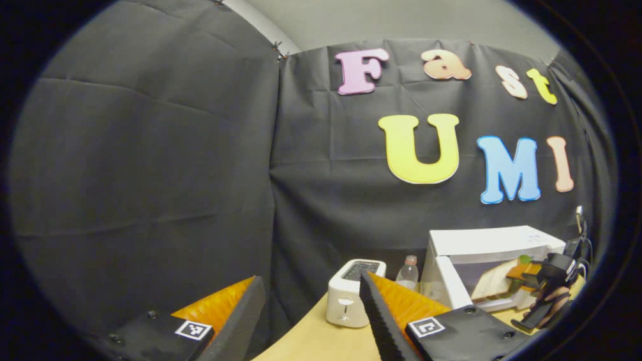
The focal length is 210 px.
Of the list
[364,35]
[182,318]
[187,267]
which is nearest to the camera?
[182,318]

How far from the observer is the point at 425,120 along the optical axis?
0.777m

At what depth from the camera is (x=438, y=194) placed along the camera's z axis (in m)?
0.715

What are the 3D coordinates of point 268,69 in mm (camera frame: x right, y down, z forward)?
(-280, -706, 954)

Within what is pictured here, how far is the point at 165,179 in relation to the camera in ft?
1.513

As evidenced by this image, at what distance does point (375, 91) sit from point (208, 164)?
0.826 metres

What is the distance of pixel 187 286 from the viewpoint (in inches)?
17.83

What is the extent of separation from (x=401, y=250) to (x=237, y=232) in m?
0.648

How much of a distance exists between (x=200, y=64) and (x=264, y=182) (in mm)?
630

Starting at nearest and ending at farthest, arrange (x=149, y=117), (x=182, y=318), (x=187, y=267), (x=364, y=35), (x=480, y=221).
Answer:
(x=182, y=318), (x=149, y=117), (x=187, y=267), (x=480, y=221), (x=364, y=35)

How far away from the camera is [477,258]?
0.341m

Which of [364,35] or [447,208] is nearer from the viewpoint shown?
[447,208]

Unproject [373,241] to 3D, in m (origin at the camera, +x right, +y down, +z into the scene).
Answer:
(0.217, 0.280, 0.779)

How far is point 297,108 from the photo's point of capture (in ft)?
3.180

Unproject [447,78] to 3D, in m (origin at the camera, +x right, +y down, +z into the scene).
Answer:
(0.642, -0.585, 0.764)

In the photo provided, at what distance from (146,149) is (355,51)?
1.175 metres

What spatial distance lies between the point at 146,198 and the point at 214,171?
0.268 m

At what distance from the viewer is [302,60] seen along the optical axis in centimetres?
106.7

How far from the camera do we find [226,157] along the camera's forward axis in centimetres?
68.2

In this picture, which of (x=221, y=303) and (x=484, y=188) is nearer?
(x=221, y=303)

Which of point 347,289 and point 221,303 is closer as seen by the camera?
point 221,303

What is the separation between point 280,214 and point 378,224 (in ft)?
1.420

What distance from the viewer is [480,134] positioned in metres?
0.673
